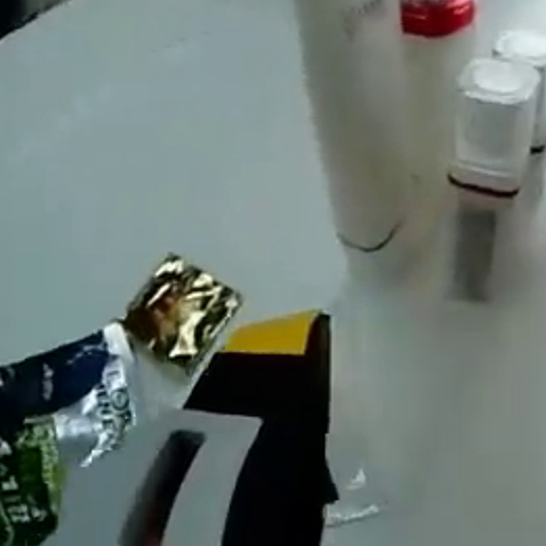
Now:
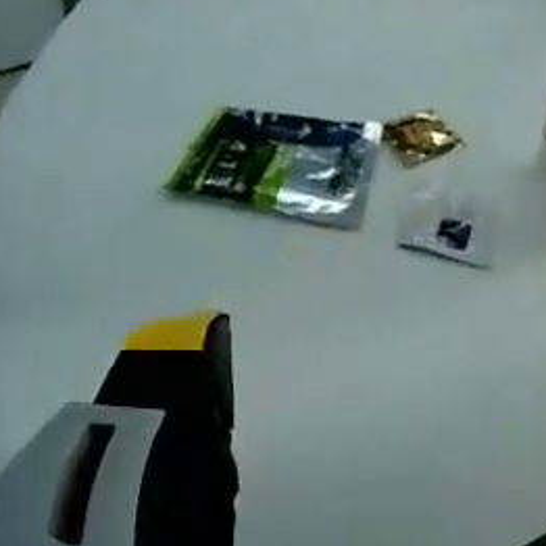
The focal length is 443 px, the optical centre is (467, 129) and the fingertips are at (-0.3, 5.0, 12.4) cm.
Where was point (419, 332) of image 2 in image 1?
out of view
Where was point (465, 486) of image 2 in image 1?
out of view
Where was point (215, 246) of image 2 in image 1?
out of view
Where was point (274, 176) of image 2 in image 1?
[55, 482]
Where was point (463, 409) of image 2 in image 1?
out of view
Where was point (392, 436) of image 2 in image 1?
out of view
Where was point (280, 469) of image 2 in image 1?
out of view
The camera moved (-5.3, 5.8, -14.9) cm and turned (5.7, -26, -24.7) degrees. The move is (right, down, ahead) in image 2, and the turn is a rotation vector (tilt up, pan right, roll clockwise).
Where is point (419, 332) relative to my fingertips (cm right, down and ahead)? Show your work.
In image 1: out of view, so can't triangulate
Depth by eye ≈ 22.9 cm
Right of the camera ≈ -2.7 cm
Down from the camera ≈ 11.4 cm
From the fingertips = (right, down, depth) - fingertips = (-2.7, 11.4, 22.9) - (-0.3, 5.0, 12.4) = (-2.4, 6.4, 10.5) cm
If I closed now, would that point be between the fingertips? no
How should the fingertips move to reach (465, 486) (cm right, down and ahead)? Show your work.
In image 1: out of view, so can't triangulate
Depth by eye ≈ 15.7 cm
Right of the camera ≈ -0.1 cm
Down from the camera ≈ 16.7 cm
From the fingertips = (right, down, depth) - fingertips = (-0.1, 16.7, 15.7) - (-0.3, 5.0, 12.4) = (0.2, 11.7, 3.3) cm
If I closed now, would that point be between the fingertips? no
